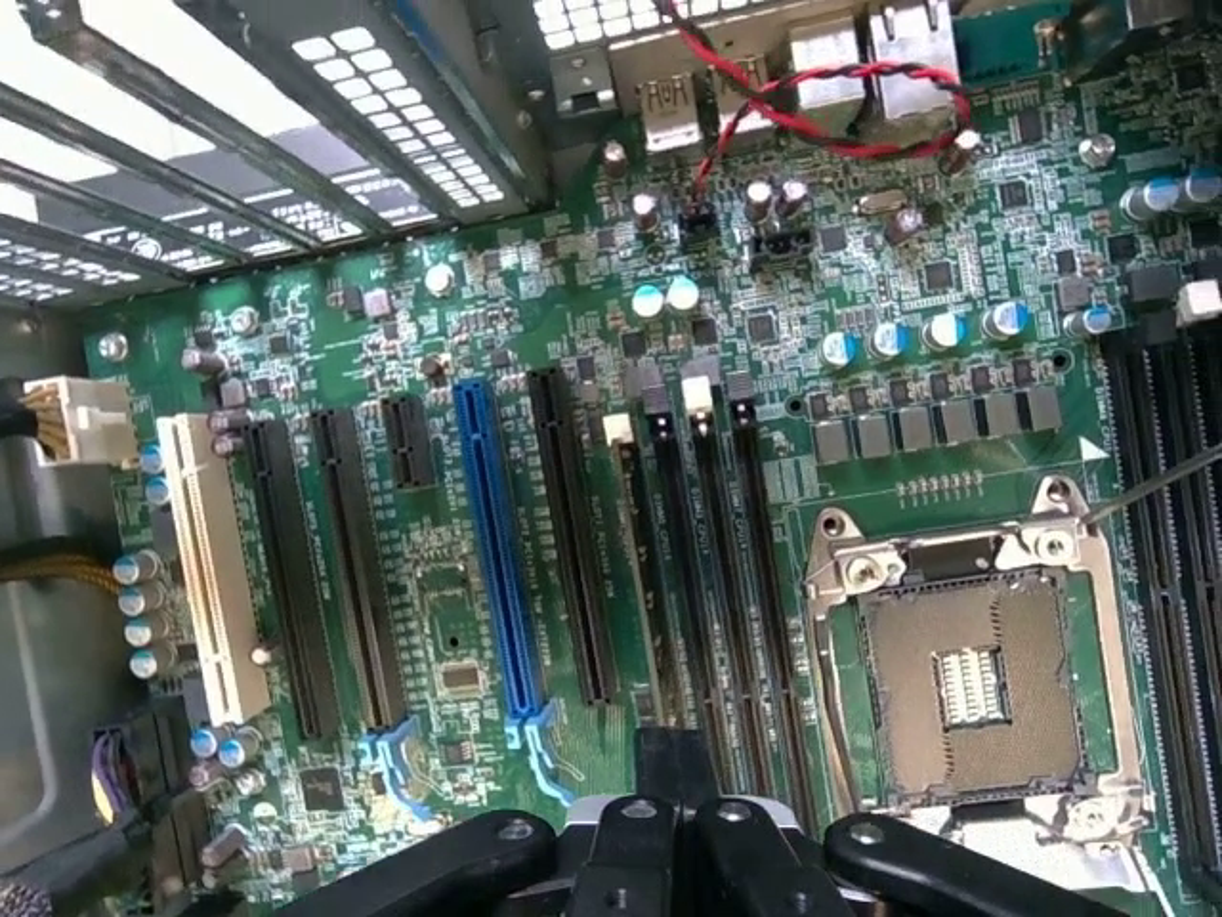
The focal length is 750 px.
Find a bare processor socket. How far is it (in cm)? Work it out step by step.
Pixel: (974, 677)
Edge pixels: (827, 711), (1125, 673)
Apparent size = sqrt((1125 - 827)**2 + (711 - 673)**2) = 300 px
True size ~ 7.6 cm
Distance from the camera = focal length * true size / apparent size = 750 * 7.6 / 300 = 19.0 cm
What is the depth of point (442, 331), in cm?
20.8
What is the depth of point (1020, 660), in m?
0.192
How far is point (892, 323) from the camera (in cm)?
19.3
